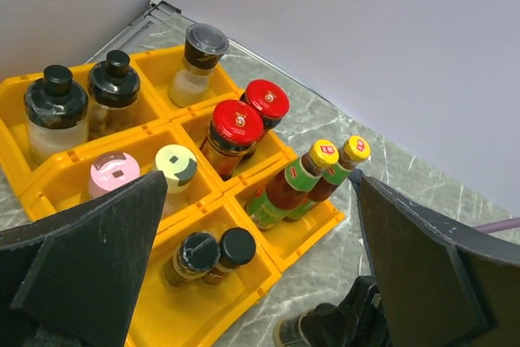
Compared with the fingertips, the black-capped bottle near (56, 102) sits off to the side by 218 mm to the left.
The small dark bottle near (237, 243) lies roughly 232 mm from the fingertips.
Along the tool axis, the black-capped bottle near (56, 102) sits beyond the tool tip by 163 mm.
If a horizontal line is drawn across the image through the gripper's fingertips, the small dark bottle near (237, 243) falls below it.
